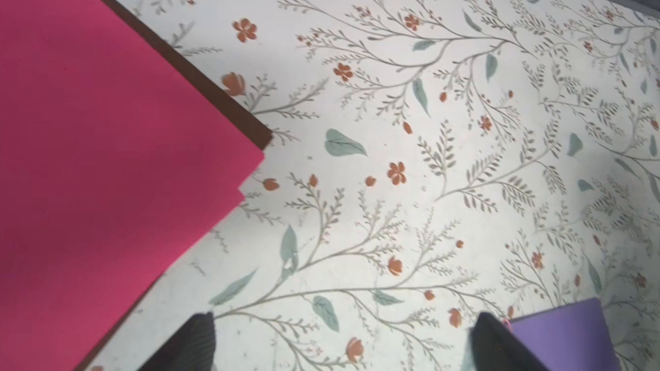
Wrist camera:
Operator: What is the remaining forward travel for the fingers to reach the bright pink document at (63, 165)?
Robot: 7.8 cm ahead.
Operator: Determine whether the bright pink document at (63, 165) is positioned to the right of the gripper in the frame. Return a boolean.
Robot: false
